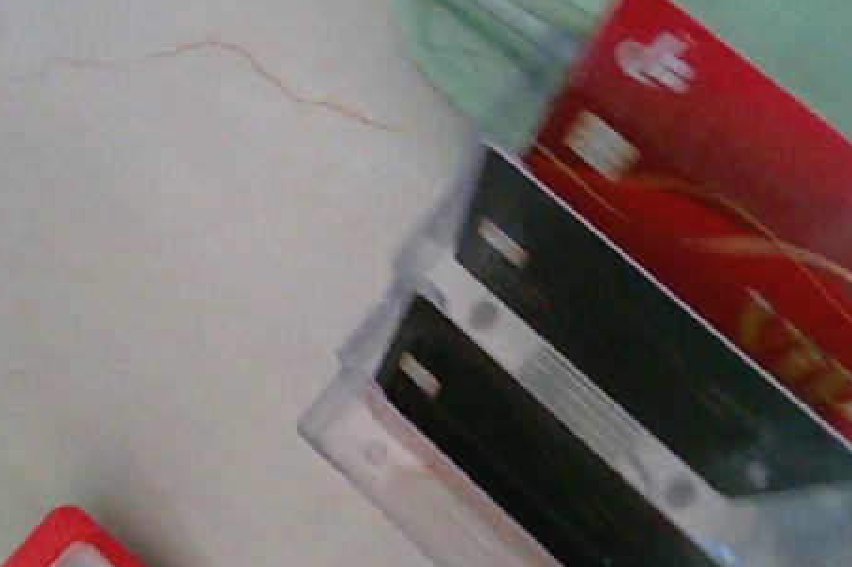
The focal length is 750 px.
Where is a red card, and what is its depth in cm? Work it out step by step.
Pixel: (807, 252)
Endpoints: (705, 314), (847, 142)
Span in the image = √((847 - 705)² + (314 - 142)²) = 223 px
Actual span ≈ 3.6 cm
Depth = focal length · actual span / span in the image = 750 · 3.6 / 223 = 12.1 cm
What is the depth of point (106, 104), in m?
0.251
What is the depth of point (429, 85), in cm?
23.1
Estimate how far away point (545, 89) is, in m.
0.147
